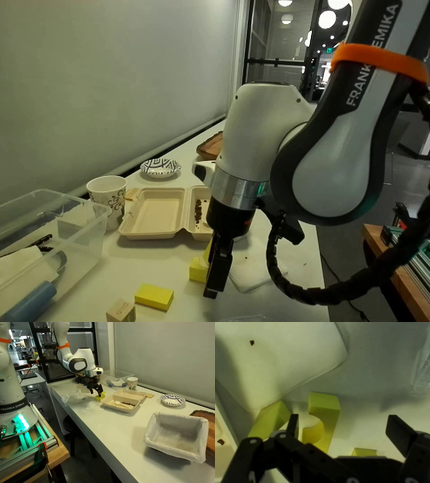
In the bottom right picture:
far object the spot at pixel x=357, y=416 vs the rounded notch at x=331, y=420: the spot at pixel x=357, y=416
far object the spot at pixel x=251, y=402 vs the white napkin at x=301, y=351: the spot at pixel x=251, y=402
far object the spot at pixel x=355, y=411 vs the spot at pixel x=419, y=476: the spot at pixel x=355, y=411
the yellow wedge block at x=267, y=420 depth value: 6 inches
the spot at pixel x=316, y=443 distance from lens: 7 inches
the spot at pixel x=256, y=391 observed depth: 7 inches
